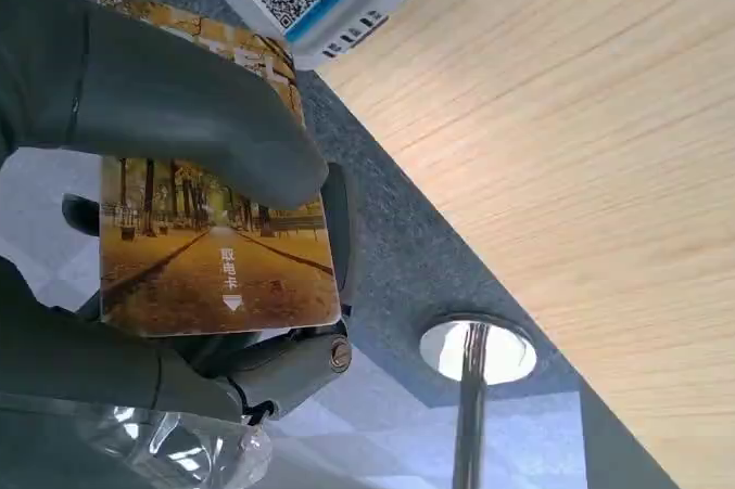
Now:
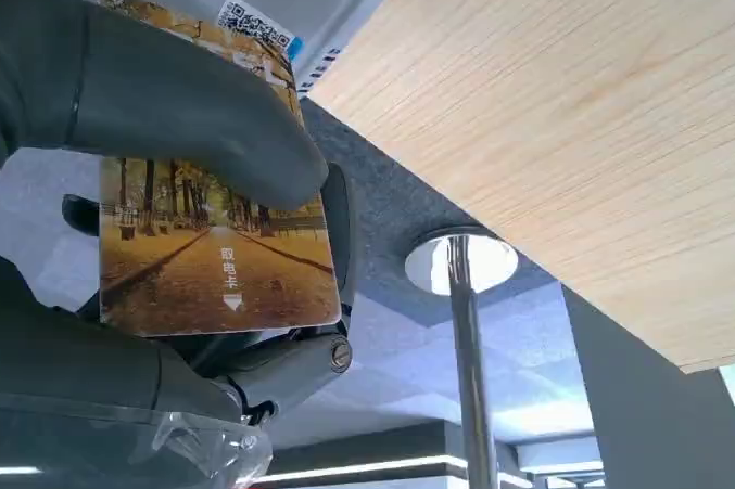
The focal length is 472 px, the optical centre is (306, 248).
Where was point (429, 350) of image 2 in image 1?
[425, 432]
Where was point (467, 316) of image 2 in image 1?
[474, 404]
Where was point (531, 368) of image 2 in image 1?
[527, 475]
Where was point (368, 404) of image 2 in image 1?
[350, 473]
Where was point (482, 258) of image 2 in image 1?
[499, 352]
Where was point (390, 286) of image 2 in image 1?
[401, 358]
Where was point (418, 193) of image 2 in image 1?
[450, 273]
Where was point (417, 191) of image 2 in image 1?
[449, 270]
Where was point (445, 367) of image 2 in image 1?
[438, 452]
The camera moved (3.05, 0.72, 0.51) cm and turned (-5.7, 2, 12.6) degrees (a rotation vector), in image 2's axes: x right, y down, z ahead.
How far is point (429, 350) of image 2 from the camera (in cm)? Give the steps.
In image 1: (425, 432)
Lens distortion: small
With the camera's turn undone = (425, 432) rotated by (5.7, -2, -12.6) degrees = (435, 352)
Parallax in x = 435 - 429 = 6 px, too small to triangulate
Depth by eye ≈ 188.5 cm
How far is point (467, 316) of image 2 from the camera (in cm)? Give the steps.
In image 1: (474, 404)
Lens distortion: small
With the camera's turn undone = (474, 404) rotated by (5.7, -2, -12.6) degrees = (476, 315)
Parallax in x = 476 - 467 = 9 px, too small to triangulate
Depth by eye ≈ 137.1 cm
